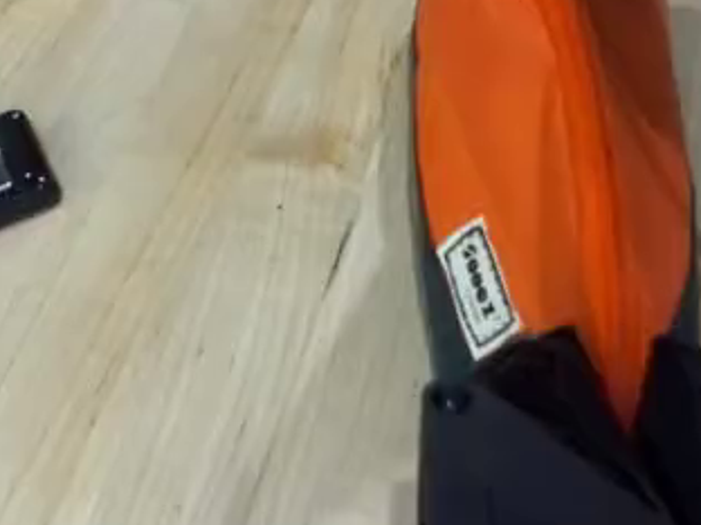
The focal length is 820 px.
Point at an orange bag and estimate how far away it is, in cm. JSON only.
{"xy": [553, 169], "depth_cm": 19.4}
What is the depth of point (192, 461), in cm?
25.3
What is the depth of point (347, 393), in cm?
26.4
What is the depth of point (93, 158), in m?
0.31
